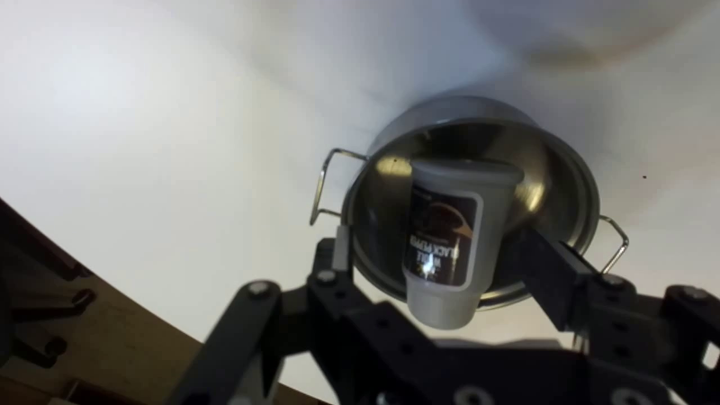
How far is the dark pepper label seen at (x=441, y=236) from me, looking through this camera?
The depth is 15.9 centimeters.
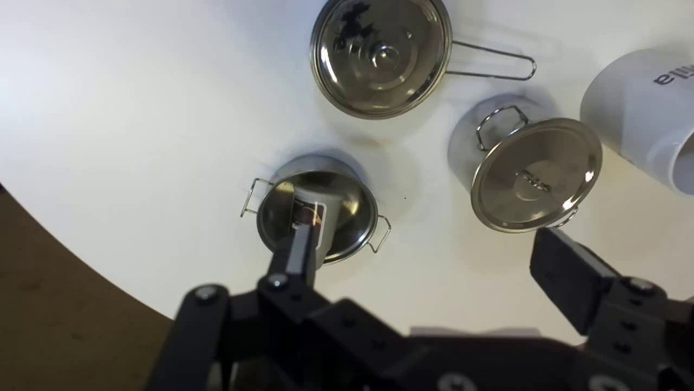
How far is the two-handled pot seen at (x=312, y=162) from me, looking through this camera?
The depth is 31.7 centimeters.
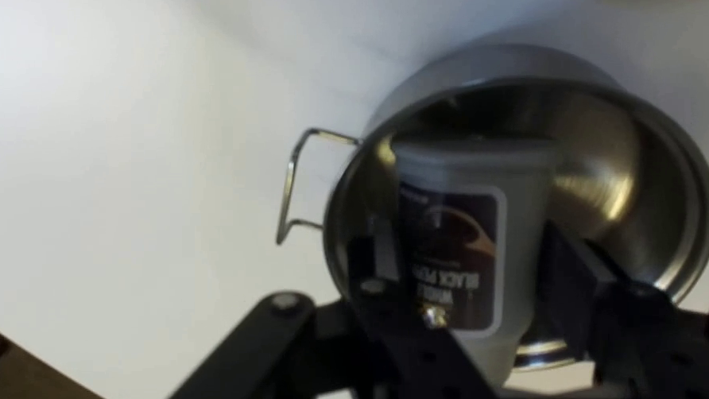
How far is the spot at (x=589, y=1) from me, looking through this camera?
The depth is 15.0 centimeters.
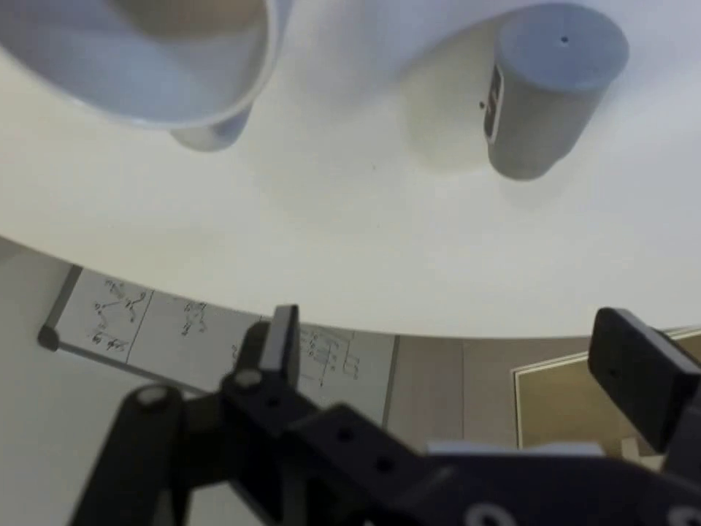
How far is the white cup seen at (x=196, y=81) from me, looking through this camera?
The depth is 16.3 centimeters.
